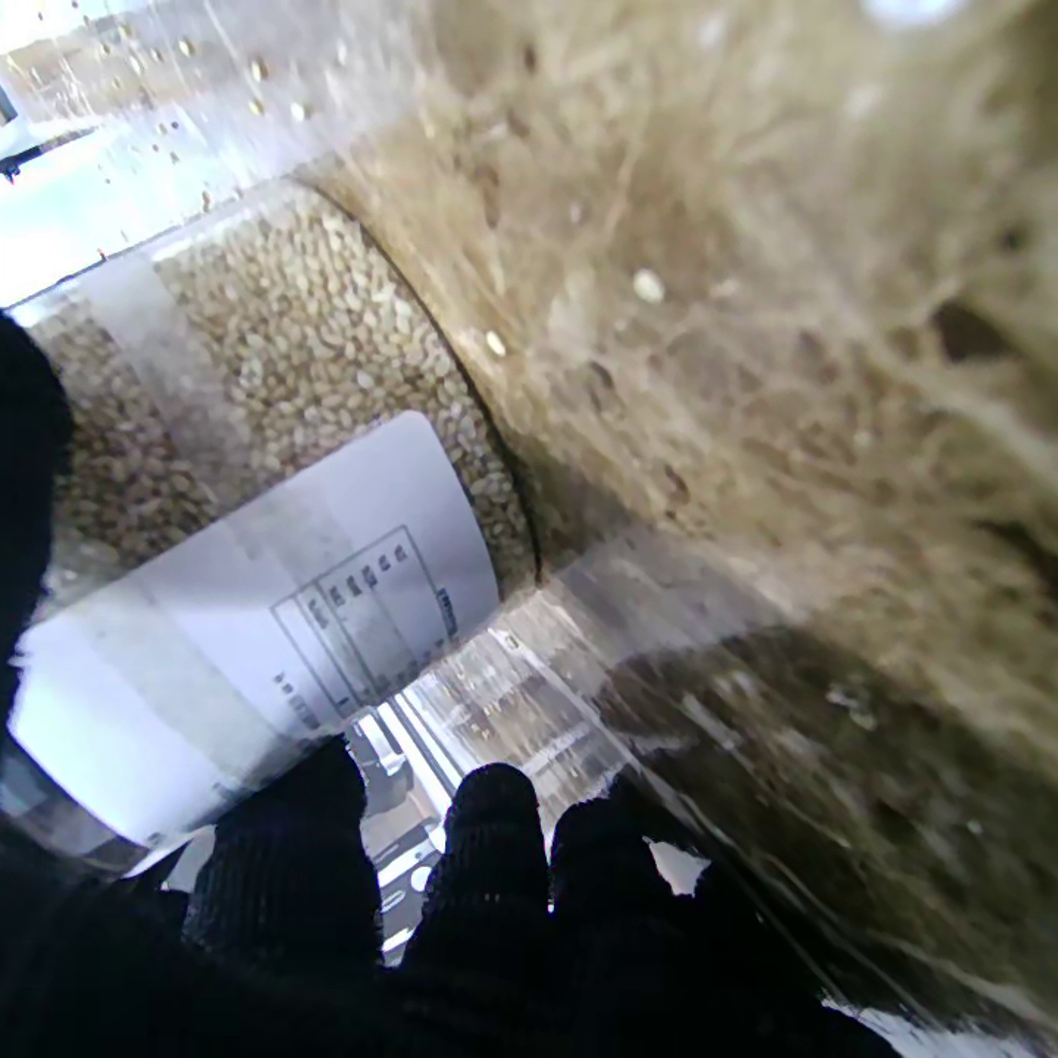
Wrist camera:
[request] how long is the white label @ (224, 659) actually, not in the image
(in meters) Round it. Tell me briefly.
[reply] Somewhere around 0.06 m.
